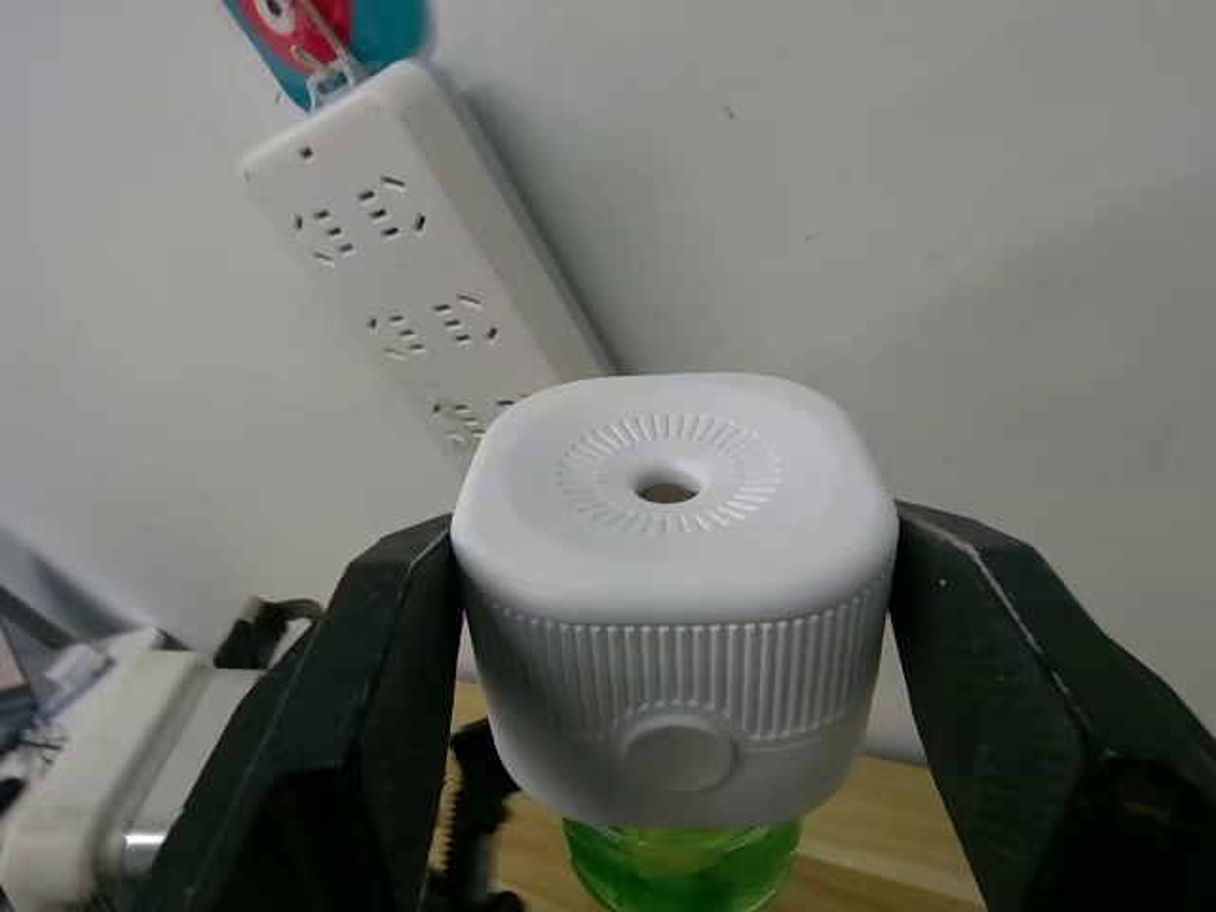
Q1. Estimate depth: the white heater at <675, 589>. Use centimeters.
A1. It's 7.8 centimeters away.

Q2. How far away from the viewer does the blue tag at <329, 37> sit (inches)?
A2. Close to 9.0 inches.

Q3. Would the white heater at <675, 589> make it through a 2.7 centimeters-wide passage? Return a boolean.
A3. False

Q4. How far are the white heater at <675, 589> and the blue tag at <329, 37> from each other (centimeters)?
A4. roughly 22.7 centimeters

